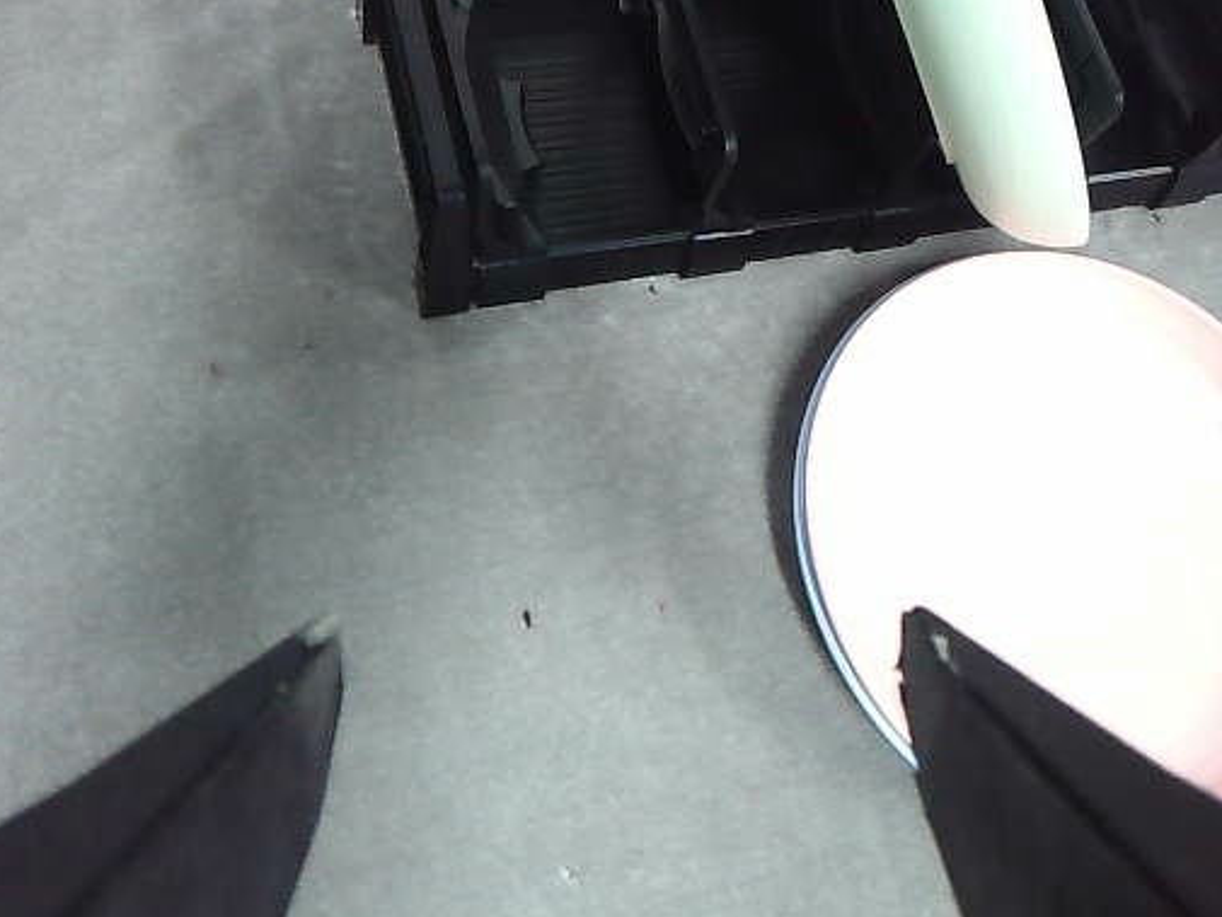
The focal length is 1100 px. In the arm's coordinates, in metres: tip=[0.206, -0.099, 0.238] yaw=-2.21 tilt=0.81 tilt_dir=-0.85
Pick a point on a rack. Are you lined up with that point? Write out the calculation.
Rack: at (649, 117)
Where the gripper would land, going straight down: (474, 793)
Gap right in the picture ≈ 0.050 m
Gap up in the picture ≈ 0.231 m
Picture right, in the arm's axes = (cos(yaw), sin(yaw)) = (cos(-2.21), sin(-2.21)) = (-0.597, -0.803)
Picture up, in the arm's axes = (-sin(yaw), cos(yaw)) = (0.803, -0.597)
Move = gap right × picture right + gap up × picture up = 0.050 × (-0.597, -0.803) + 0.231 × (0.803, -0.597) = (0.156, -0.178) m
Target = tip + move = (0.206, -0.099) + (0.156, -0.178) = (0.362, -0.277) m
Distance to move = √(0.156² + (-0.178)²) = 0.237 m
Lined up (within 0.02 m)? 0.237 ≥ 0.02, so no
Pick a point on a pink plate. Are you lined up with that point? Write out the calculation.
Pink plate: at (1048, 456)
Where the gripper would land, going straight down: (474, 793)
Gap right in the picture ≈ 0.198 m
Gap up in the picture ≈ 0.115 m
Picture right, in the arm's axes = (cos(yaw), sin(yaw)) = (cos(-2.21), sin(-2.21)) = (-0.597, -0.803)
Picture up, in the arm's axes = (-sin(yaw), cos(yaw)) = (0.803, -0.597)
Move = gap right × picture right + gap up × picture up = 0.198 × (-0.597, -0.803) + 0.115 × (0.803, -0.597) = (-0.026, -0.228) m
Target = tip + move = (0.206, -0.099) + (-0.026, -0.228) = (0.180, -0.327) m
Distance to move = √((-0.026)² + (-0.228)²) = 0.229 m
Lined up (within 0.02 m)? 0.229 ≥ 0.02, so no
